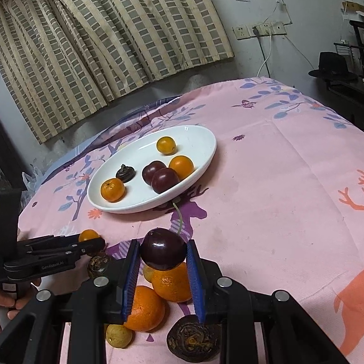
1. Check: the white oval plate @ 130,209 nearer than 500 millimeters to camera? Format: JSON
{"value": true}
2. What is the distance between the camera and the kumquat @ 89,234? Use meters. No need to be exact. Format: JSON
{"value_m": 0.25}
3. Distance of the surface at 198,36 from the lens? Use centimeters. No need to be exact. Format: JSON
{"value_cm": 79}
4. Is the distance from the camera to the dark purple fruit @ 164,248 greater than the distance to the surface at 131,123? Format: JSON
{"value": false}
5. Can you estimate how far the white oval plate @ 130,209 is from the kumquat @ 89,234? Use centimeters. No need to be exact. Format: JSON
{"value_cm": 8}
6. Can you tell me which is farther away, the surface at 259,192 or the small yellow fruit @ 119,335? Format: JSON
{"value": "surface at 259,192"}
